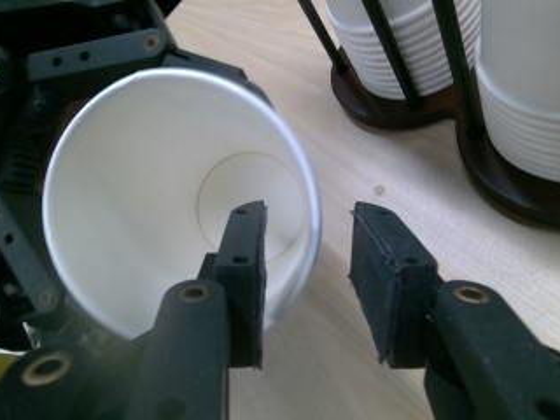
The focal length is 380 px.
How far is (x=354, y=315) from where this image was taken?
187mm

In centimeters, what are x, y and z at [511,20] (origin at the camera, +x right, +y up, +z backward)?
(6.9, 5.7, -11.3)

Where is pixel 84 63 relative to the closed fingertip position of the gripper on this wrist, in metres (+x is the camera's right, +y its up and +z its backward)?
(-0.068, 0.052, -0.005)

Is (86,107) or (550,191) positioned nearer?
(86,107)

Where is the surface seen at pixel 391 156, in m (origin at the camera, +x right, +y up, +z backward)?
(0.063, 0.030, -0.217)

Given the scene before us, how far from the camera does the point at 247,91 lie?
10.0cm

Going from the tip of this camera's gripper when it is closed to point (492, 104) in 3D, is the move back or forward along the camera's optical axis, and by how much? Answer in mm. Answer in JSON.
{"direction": "forward", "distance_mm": 35}

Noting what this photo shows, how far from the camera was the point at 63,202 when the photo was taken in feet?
0.303

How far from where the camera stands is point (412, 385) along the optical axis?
161mm

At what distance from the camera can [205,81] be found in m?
0.098

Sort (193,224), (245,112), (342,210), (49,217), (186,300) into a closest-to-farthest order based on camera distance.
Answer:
(186,300)
(49,217)
(245,112)
(193,224)
(342,210)

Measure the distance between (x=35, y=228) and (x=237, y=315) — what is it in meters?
0.086

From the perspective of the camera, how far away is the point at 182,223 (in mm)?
141

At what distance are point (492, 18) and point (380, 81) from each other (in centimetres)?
9.3

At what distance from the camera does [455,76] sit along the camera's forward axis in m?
0.155

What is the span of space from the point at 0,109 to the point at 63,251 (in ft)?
0.217

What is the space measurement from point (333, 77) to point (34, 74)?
0.599ft

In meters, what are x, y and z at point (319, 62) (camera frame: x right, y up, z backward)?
(0.030, 0.112, -0.287)

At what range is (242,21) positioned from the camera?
37.6 cm

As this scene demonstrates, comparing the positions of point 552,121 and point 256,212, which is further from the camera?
point 552,121

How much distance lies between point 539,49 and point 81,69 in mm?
139

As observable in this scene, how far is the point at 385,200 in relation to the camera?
0.207 m

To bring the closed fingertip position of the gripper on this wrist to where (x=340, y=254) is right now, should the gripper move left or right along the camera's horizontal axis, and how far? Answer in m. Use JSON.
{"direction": "right", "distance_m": 0.025}

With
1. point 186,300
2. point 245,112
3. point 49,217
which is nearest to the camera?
point 186,300

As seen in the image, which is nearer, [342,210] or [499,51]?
[499,51]

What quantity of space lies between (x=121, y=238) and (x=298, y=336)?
121 millimetres

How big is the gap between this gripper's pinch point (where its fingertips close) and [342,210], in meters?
0.109
